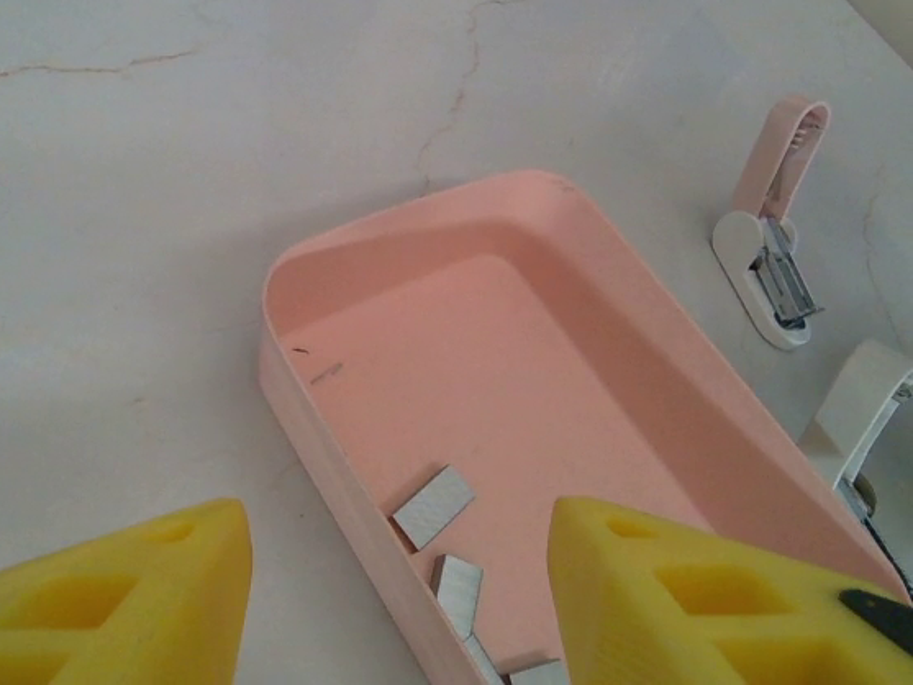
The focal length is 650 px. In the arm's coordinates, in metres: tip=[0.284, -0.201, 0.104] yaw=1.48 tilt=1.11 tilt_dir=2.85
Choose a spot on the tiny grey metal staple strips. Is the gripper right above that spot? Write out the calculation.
Tiny grey metal staple strips: at (431, 507)
Where the gripper would land: (268, 624)
Offset right in the image ≈ 0.043 m
Offset up in the image ≈ 0.033 m
Image right, in the arm's axes = (cos(yaw), sin(yaw)) = (cos(1.48), sin(1.48)) = (0.091, 0.996)
Image up, in the arm's axes = (-sin(yaw), cos(yaw)) = (-0.996, 0.091)
Move = offset right * image right + offset up * image up = 0.043 * (0.091, 0.996) + 0.033 * (-0.996, 0.091) = (-0.029, 0.046) m
New position = tip + move = (0.284, -0.201) + (-0.029, 0.046) = (0.255, -0.155) m
Distance to move = sqrt((-0.029)^2 + 0.046^2) = 0.054 m
Lined up (within 0.02 m)? 0.054 >= 0.02, so no
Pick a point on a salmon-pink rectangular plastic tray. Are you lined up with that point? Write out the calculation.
Salmon-pink rectangular plastic tray: at (520, 374)
Where the gripper would land: (268, 624)
Offset right in the image ≈ 0.081 m
Offset up in the image ≈ 0.085 m
Image right, in the arm's axes = (cos(yaw), sin(yaw)) = (cos(1.48), sin(1.48)) = (0.091, 0.996)
Image up, in the arm's axes = (-sin(yaw), cos(yaw)) = (-0.996, 0.091)
Move = offset right * image right + offset up * image up = 0.081 * (0.091, 0.996) + 0.085 * (-0.996, 0.091) = (-0.077, 0.088) m
New position = tip + move = (0.284, -0.201) + (-0.077, 0.088) = (0.207, -0.113) m
Distance to move = sqrt((-0.077)^2 + 0.088^2) = 0.117 m
Lined up (within 0.02 m)? 0.117 >= 0.02, so no
